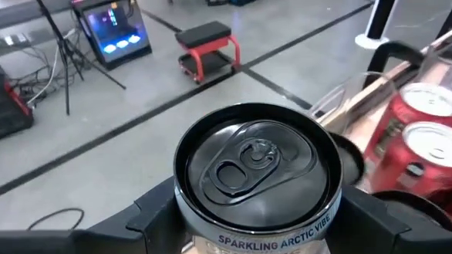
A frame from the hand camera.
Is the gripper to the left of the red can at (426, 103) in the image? yes
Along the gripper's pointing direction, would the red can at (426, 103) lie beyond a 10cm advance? yes
